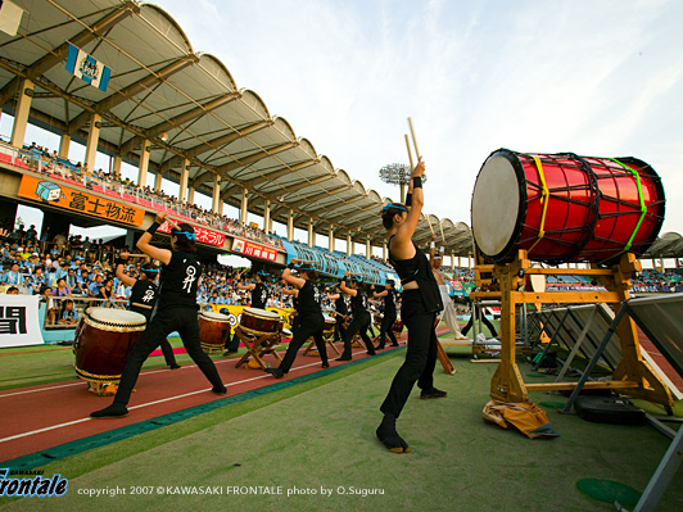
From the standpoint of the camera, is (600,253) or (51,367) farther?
(51,367)

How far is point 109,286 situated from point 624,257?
12560 mm

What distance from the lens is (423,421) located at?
317 cm

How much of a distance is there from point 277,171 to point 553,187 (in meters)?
26.8

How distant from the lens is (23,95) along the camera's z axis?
16993mm

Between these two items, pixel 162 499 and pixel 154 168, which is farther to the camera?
pixel 154 168

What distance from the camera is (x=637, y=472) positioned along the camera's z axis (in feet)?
6.97

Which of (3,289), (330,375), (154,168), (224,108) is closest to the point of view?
(330,375)

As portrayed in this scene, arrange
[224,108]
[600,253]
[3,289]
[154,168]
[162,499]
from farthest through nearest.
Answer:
[154,168], [224,108], [3,289], [600,253], [162,499]

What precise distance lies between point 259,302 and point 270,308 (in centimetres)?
497

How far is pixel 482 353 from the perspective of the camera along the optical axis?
7359mm

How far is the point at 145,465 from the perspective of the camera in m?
2.28

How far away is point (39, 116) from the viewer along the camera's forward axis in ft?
67.8

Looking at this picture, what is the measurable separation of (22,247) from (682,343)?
1937 centimetres

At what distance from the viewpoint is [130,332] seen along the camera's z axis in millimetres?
3885

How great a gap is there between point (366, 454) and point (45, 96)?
24.8 m

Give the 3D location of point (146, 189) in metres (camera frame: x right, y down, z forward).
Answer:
(-11.39, -3.92, 20.72)

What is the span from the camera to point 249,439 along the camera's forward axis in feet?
8.91

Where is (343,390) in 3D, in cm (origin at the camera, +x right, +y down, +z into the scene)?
(3, 171, 443)

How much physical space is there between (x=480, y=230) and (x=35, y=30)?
803 inches

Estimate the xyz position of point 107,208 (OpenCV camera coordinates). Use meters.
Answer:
(-10.14, -2.06, 15.35)

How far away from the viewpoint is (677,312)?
220cm

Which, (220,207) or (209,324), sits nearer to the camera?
(209,324)
